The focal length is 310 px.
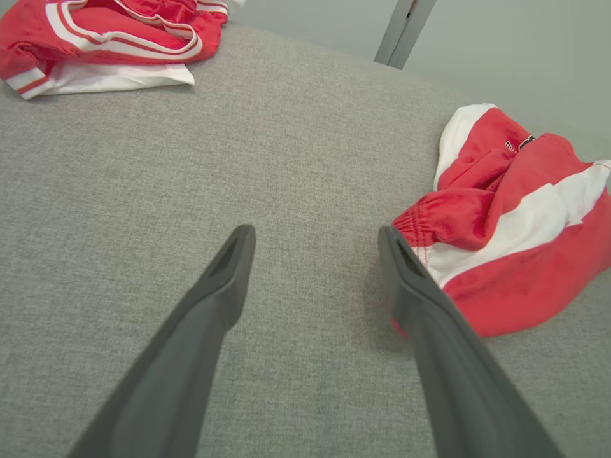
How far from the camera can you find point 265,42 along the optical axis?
14.27 inches

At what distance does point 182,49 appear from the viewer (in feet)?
0.844

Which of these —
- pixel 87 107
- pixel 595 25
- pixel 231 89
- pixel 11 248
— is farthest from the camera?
pixel 595 25

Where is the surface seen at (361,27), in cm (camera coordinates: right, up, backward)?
(12.5, 44.7, -66.6)

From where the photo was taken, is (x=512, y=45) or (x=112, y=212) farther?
(x=512, y=45)

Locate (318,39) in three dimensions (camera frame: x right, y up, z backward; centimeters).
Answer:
(3.0, 43.0, -68.6)

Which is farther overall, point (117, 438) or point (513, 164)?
point (513, 164)

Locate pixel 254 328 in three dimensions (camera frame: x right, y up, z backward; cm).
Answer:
(-2.7, -5.2, -16.6)

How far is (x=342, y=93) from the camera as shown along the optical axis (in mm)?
319

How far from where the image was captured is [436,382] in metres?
0.064

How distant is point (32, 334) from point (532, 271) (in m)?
0.260

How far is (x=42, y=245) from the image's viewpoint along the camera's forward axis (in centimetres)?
15.9

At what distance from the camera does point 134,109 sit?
22.8 cm

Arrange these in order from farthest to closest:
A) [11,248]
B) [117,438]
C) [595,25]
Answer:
[595,25] > [11,248] > [117,438]

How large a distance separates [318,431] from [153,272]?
117 millimetres

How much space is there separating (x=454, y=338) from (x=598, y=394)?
229 millimetres

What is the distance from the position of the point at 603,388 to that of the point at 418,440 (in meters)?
0.150

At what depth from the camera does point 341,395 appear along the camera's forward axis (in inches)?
6.38

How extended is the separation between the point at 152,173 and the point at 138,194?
1.8 centimetres

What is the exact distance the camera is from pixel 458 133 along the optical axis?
29.3 cm

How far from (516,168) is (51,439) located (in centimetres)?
29.6

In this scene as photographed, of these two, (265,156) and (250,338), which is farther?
(265,156)

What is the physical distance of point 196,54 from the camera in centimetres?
27.5
